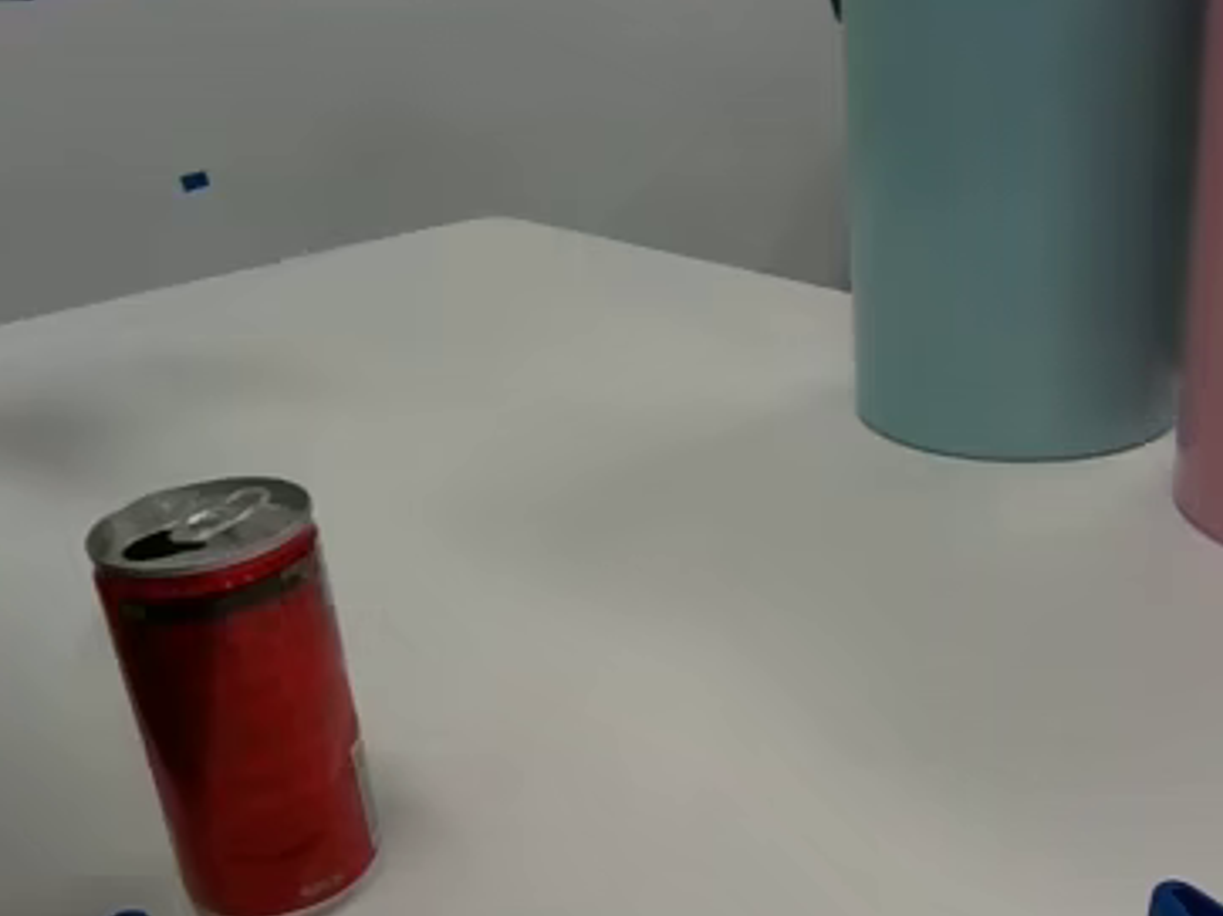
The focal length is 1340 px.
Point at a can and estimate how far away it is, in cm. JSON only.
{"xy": [238, 701], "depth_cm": 30.5}
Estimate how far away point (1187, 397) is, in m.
0.499
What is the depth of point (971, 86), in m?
0.506
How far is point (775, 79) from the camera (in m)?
1.942
